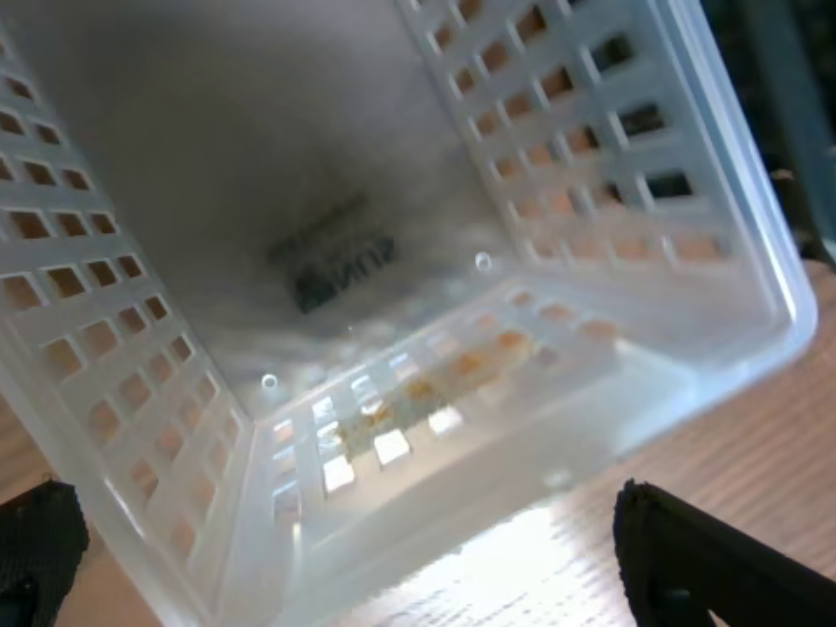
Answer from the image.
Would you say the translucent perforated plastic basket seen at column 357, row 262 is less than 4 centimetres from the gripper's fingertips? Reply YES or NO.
NO.
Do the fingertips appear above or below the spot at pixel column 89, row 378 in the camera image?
Below.
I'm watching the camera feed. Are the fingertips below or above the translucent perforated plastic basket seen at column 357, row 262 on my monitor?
Below.
